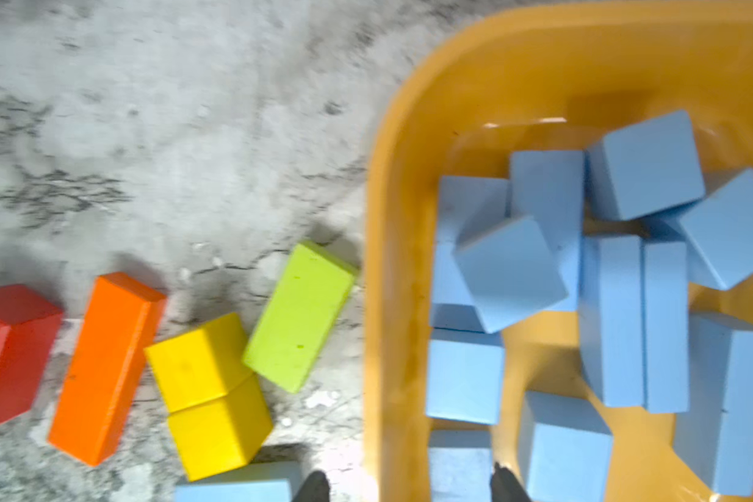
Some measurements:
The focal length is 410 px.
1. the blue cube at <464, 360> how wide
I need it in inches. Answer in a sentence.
The span of the blue cube at <464, 360> from edge to edge is 1.2 inches.
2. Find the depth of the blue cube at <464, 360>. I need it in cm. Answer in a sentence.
The blue cube at <464, 360> lies at roughly 16.1 centimeters from the camera.
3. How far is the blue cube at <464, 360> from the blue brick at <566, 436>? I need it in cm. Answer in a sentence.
Measured point to point, the blue cube at <464, 360> and the blue brick at <566, 436> are 4.9 centimeters apart.
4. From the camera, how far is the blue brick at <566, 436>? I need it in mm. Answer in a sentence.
The camera sees the blue brick at <566, 436> at a depth of 160 millimeters.
